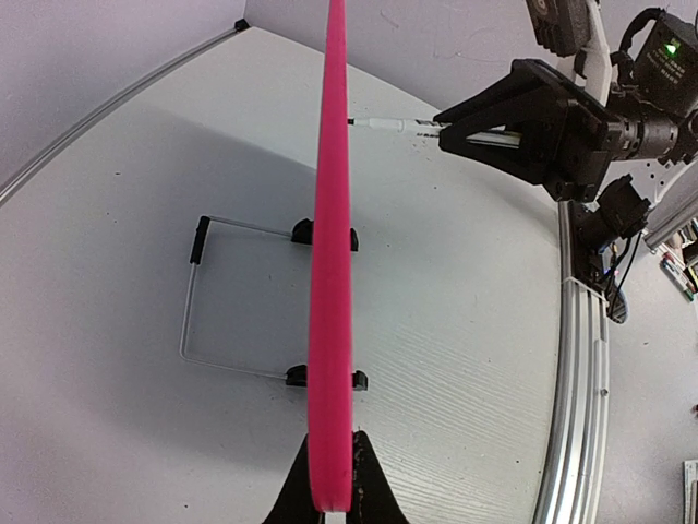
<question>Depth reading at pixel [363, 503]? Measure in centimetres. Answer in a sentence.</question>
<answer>From the viewpoint of this photo, pixel [363, 503] is 6.1 centimeters away.</answer>
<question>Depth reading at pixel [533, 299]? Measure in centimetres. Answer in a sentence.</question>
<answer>From the viewpoint of this photo, pixel [533, 299] is 46.5 centimeters away.</answer>
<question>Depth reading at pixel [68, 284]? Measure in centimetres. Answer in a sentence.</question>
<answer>From the viewpoint of this photo, pixel [68, 284] is 30.1 centimeters away.</answer>
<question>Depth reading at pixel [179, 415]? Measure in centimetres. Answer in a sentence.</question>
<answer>From the viewpoint of this photo, pixel [179, 415] is 27.7 centimeters away.</answer>
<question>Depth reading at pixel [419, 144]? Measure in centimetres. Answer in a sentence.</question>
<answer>From the viewpoint of this photo, pixel [419, 144] is 57.4 centimeters away.</answer>
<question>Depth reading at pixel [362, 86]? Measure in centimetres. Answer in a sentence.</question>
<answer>From the viewpoint of this photo, pixel [362, 86] is 62.7 centimeters away.</answer>
